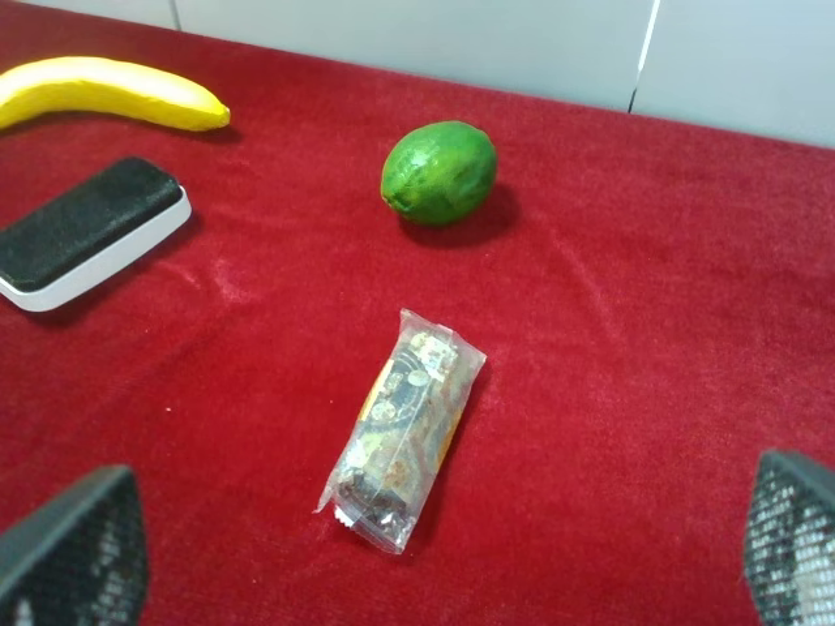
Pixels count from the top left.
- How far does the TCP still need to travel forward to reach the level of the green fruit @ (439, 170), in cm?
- 40.8 centimeters
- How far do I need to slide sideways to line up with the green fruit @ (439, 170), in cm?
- 2.2 centimeters right
